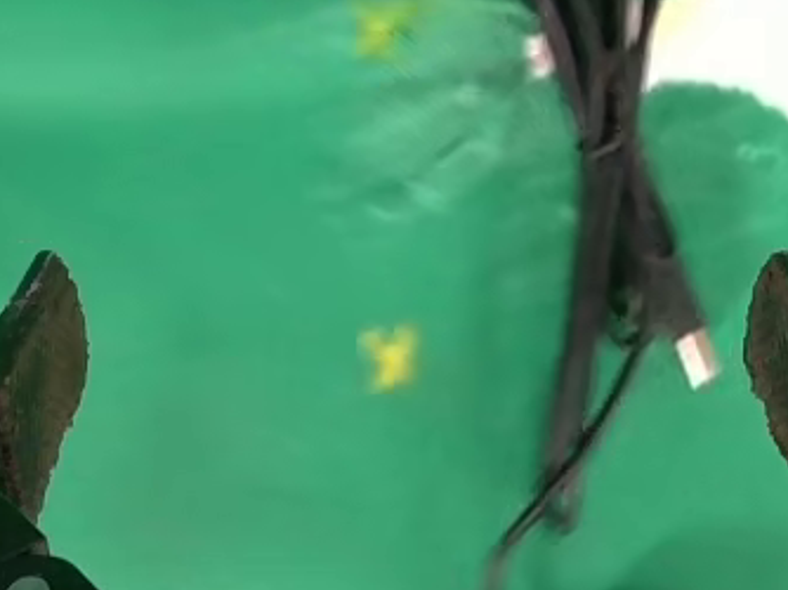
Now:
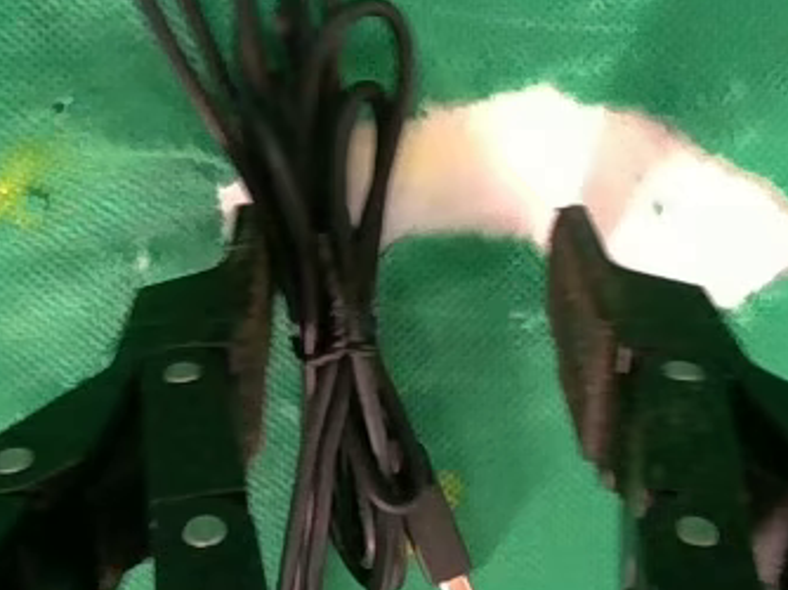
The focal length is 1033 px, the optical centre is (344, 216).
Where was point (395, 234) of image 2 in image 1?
[654, 80]
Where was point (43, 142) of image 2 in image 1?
out of view
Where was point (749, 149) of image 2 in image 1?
out of view
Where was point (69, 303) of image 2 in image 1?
[410, 121]
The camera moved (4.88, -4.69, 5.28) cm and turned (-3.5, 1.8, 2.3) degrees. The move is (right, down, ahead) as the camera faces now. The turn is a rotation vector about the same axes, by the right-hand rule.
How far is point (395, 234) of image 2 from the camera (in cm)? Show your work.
Match in image 1: (654, 80)
Lens distortion: small
Corrected for the turn = (654, 80) rotated by (3.5, -1.8, -2.3) degrees = (615, 5)
Shift in y = 5 − 234 = -229 px
Pixels from centre = 5 − 216 = -211 px
Depth = (focal length × move down − pixels from centre × move ahead) / shift = (1033 × (-4.69) − (-211) × 5.28) / (-229) = (-4844.77 − (-1114.08)) / (-229) = -3730.69 / (-229) = 16.3 cm
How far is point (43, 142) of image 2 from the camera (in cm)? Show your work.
Match in image 1: out of view, so can't triangulate
Depth ≈ 15.4 cm
